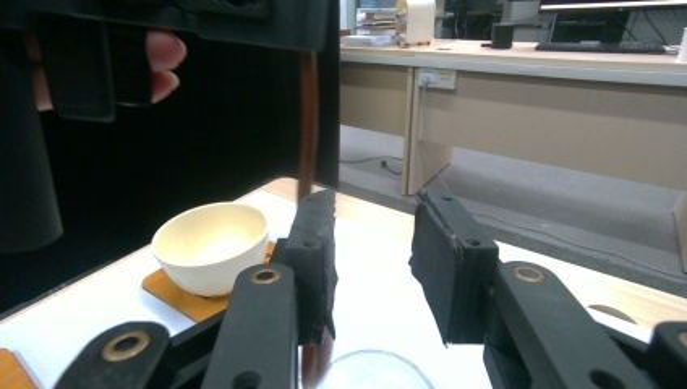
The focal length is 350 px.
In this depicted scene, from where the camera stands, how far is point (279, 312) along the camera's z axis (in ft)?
0.196

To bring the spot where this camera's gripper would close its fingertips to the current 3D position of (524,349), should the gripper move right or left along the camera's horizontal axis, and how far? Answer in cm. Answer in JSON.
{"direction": "right", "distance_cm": 2.1}

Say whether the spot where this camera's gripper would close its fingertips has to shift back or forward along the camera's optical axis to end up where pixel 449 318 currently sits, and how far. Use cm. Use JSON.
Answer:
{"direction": "back", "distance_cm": 3.3}

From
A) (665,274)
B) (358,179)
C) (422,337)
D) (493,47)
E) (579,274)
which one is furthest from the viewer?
(358,179)

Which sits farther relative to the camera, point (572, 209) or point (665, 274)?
point (572, 209)

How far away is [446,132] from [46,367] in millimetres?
1632

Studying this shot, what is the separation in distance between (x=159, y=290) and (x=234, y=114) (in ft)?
3.191

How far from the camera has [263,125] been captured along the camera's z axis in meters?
1.413

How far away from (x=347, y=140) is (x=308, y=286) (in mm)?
2766

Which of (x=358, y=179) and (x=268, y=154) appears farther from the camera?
(x=358, y=179)

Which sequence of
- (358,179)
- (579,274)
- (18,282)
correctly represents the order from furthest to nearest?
(358,179), (18,282), (579,274)

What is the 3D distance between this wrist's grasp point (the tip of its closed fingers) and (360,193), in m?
1.888

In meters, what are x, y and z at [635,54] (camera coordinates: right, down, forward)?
(1.110, -0.535, 1.329)

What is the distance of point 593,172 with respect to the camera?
4.584 feet

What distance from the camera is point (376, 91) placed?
5.976 feet

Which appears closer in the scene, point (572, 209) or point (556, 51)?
point (556, 51)

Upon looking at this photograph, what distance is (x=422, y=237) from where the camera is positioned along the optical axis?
99mm

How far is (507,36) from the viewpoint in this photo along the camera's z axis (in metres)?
1.579

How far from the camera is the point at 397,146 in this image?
263.8cm

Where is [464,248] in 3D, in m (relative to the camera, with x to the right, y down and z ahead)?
(0.025, 0.011, 0.074)

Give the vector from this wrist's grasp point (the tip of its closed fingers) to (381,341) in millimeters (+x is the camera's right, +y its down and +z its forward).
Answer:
(27, 130, 216)

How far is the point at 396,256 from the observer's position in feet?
1.437

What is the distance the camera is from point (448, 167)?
90.64 inches

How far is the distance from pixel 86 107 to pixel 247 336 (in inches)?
3.93

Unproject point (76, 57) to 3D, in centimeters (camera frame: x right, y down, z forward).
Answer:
(-8.0, -4.1, 10.5)

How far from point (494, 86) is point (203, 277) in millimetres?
1458

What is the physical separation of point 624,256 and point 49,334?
184.0 centimetres
